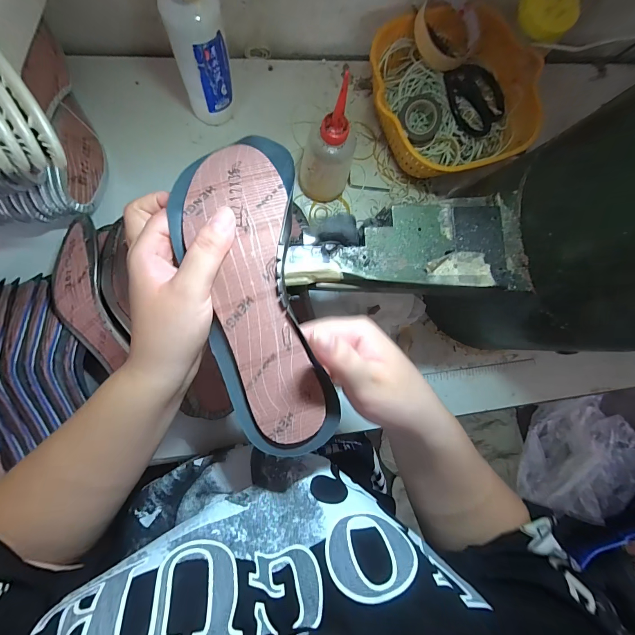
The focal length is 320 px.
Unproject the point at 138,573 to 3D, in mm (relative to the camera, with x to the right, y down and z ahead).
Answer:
(-105, 150, 190)

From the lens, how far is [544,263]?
0.268 m

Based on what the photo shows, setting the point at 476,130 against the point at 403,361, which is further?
the point at 476,130

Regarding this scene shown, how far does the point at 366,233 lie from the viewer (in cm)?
26.4

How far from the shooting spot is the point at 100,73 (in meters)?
0.398

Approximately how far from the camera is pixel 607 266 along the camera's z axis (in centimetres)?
22.7

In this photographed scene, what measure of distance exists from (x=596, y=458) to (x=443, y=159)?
1.366 metres

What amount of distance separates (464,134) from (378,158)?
114 millimetres

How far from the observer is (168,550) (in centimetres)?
20.4

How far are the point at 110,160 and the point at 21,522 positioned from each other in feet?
1.267

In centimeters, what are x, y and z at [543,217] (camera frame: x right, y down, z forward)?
(18.1, -8.0, 26.1)

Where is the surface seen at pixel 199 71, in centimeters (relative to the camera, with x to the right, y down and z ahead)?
(-12.5, -26.1, 33.9)

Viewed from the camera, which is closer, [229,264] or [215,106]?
[229,264]

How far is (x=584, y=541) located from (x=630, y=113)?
1.474 metres

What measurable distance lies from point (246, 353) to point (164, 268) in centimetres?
8.2

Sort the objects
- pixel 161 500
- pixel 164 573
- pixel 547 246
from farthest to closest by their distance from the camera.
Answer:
1. pixel 161 500
2. pixel 547 246
3. pixel 164 573

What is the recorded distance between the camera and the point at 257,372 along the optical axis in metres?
0.233

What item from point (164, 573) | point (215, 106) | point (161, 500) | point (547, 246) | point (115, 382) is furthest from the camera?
point (215, 106)

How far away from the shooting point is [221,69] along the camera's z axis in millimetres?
348

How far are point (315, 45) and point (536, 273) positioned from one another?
0.414m

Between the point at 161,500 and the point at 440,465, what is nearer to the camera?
the point at 440,465

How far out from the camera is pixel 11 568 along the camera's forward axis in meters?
0.223

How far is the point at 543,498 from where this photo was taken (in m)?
1.183
